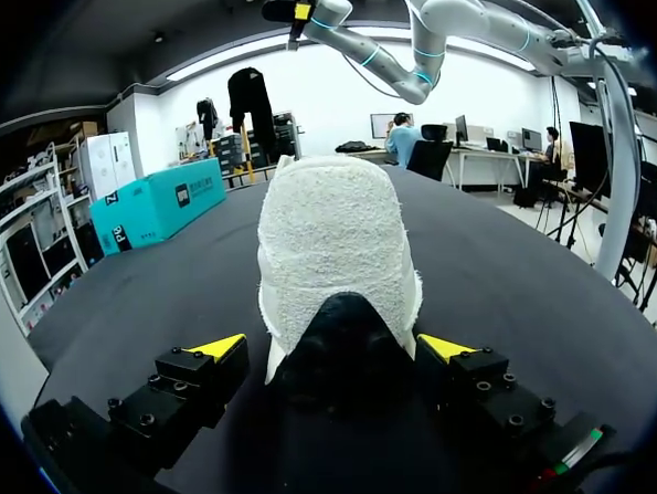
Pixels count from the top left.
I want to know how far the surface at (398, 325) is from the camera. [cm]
9.9 cm.
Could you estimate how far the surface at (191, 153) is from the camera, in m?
2.994 m.
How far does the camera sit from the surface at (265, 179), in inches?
125.7 in.
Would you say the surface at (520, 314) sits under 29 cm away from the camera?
Yes.
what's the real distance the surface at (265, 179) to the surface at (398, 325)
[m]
3.387 m.
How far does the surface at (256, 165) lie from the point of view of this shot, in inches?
106.2 in.
